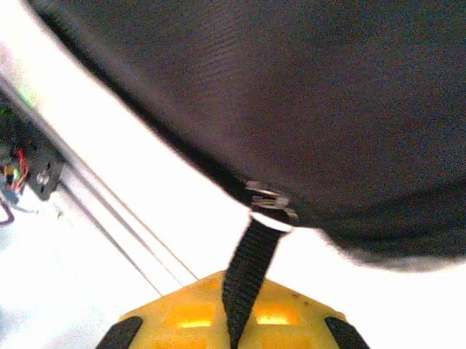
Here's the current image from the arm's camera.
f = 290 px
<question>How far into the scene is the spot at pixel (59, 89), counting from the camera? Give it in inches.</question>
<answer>Approximately 12.1 in.</answer>
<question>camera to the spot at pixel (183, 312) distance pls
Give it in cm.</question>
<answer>Depth: 7.2 cm.</answer>
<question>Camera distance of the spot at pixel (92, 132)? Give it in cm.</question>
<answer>About 29.1 cm from the camera.</answer>
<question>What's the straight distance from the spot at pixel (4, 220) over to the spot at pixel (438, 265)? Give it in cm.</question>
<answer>About 50.0 cm apart.</answer>
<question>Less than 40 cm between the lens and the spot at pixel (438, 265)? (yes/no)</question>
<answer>yes</answer>
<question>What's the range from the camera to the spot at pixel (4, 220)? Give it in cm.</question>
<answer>40.0 cm from the camera.</answer>
